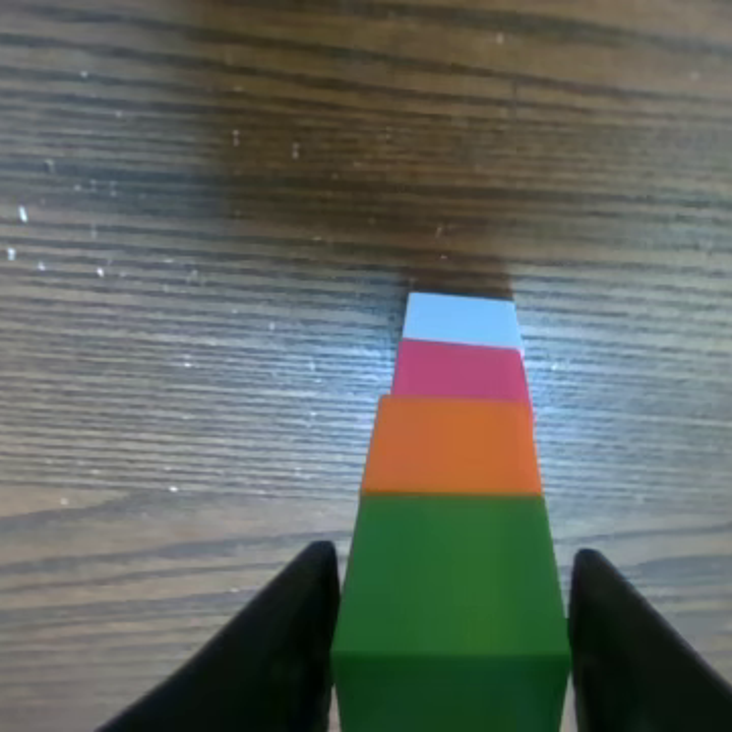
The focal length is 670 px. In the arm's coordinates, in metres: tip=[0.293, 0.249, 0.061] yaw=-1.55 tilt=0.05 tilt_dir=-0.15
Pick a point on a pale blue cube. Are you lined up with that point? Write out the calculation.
Pale blue cube: pixel (462, 322)
Where the gripper would land: (450, 577)
Gap right in the picture ≈ 0.002 m
Gap up in the picture ≈ 0.017 m
Picture right, in the arm's axes = (cos(yaw), sin(yaw)) = (cos(-1.55), sin(-1.55)) = (0.021, -1.000)
Picture up, in the arm's axes = (-sin(yaw), cos(yaw)) = (1.000, 0.021)
Move = gap right * picture right + gap up * picture up = 0.002 * (0.021, -1.000) + 0.017 * (1.000, 0.021) = (0.017, -0.002) m
Goal = tip + move = (0.293, 0.249) + (0.017, -0.002) = (0.310, 0.247) m
Distance to move = sqrt(0.017^2 + (-0.002)^2) = 0.017 m
Lined up (within 0.02 m)? 0.017 < 0.02, so yes
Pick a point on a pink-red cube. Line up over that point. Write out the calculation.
Pink-red cube: pixel (462, 375)
Where the gripper would land: (450, 577)
Gap right in the picture ≈ 0.001 m
Gap up in the picture ≈ 0.018 m
Picture right, in the arm's axes = (cos(yaw), sin(yaw)) = (cos(-1.55), sin(-1.55)) = (0.021, -1.000)
Picture up, in the arm's axes = (-sin(yaw), cos(yaw)) = (1.000, 0.021)
Move = gap right * picture right + gap up * picture up = 0.001 * (0.021, -1.000) + 0.018 * (1.000, 0.021) = (0.018, -0.001) m
Goal = tip + move = (0.293, 0.249) + (0.018, -0.001) = (0.311, 0.248) m
Distance to move = sqrt(0.018^2 + (-0.001)^2) = 0.018 m
Lined up to begin with (within 0.02 m)? 0.018 < 0.02, so yes
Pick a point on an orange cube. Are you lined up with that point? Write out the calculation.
Orange cube: pixel (452, 448)
Where the gripper would land: (450, 577)
Gap right in the picture ≈ 0.000 m
Gap up in the picture ≈ 0.017 m
Picture right, in the arm's axes = (cos(yaw), sin(yaw)) = (cos(-1.55), sin(-1.55)) = (0.021, -1.000)
Picture up, in the arm's axes = (-sin(yaw), cos(yaw)) = (1.000, 0.021)
Move = gap right * picture right + gap up * picture up = 0.000 * (0.021, -1.000) + 0.017 * (1.000, 0.021) = (0.017, 0.000) m
Goal = tip + move = (0.293, 0.249) + (0.017, 0.000) = (0.310, 0.249) m
Distance to move = sqrt(0.017^2 + 0.000^2) = 0.017 m
Lined up (within 0.02 m)? 0.017 < 0.02, so yes
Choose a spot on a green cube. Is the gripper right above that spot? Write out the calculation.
Green cube: pixel (452, 570)
Where the gripper would land: (450, 577)
Gap right in the picture ≈ 0.000 m
Gap up in the picture ≈ 0.013 m
Picture right, in the arm's axes = (cos(yaw), sin(yaw)) = (cos(-1.55), sin(-1.55)) = (0.021, -1.000)
Picture up, in the arm's axes = (-sin(yaw), cos(yaw)) = (1.000, 0.021)
Move = gap right * picture right + gap up * picture up = 0.000 * (0.021, -1.000) + 0.013 * (1.000, 0.021) = (0.013, 0.000) m
Goal = tip + move = (0.293, 0.249) + (0.013, 0.000) = (0.306, 0.249) m
Distance to move = sqrt(0.013^2 + 0.000^2) = 0.013 m
Lined up (within 0.02 m)? 0.013 < 0.02, so yes
